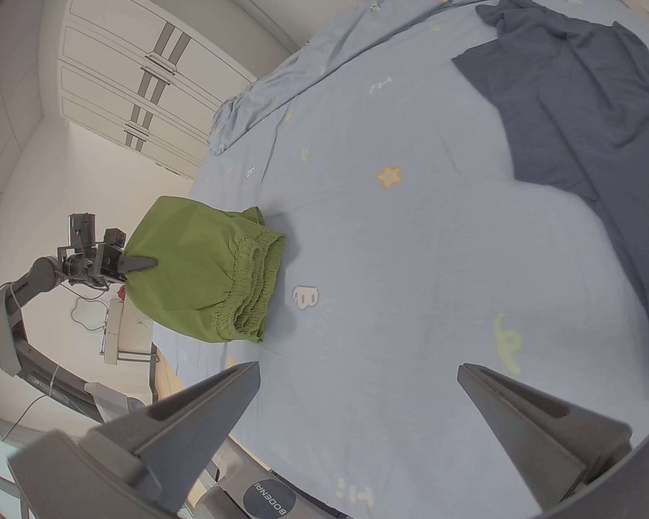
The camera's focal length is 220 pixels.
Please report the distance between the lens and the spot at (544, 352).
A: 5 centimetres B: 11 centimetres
B: 11 centimetres
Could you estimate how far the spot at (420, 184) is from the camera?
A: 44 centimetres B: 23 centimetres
B: 23 centimetres
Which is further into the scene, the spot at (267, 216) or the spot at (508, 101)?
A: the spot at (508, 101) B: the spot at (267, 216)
B: the spot at (267, 216)
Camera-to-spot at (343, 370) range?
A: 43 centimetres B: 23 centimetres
B: 23 centimetres
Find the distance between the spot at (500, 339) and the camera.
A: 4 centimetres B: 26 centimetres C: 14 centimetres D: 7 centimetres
C: 14 centimetres
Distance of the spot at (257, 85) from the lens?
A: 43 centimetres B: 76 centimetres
B: 76 centimetres
